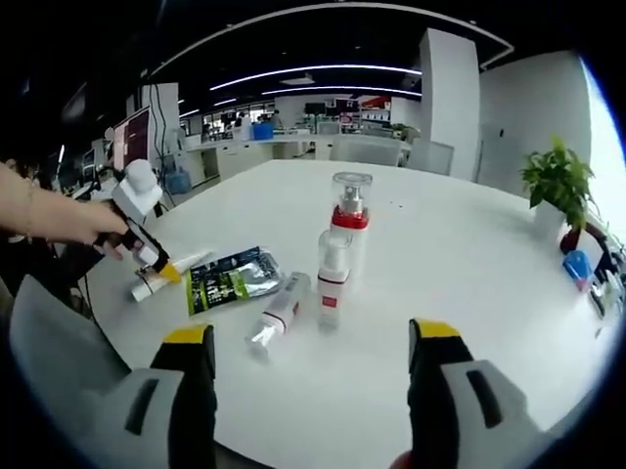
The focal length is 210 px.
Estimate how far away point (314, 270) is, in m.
0.325
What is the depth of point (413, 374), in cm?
7.0
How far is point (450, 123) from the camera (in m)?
1.807
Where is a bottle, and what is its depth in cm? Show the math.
Location: (334, 273)
Endpoints: (318, 279), (348, 280)
Apparent size = sqrt((348 - 318)**2 + (280 - 279)**2) = 30 px
Physical size ~ 2.8 cm
Depth = focal length * physical size / apparent size = 210 * 2.8 / 30 = 19.6 cm
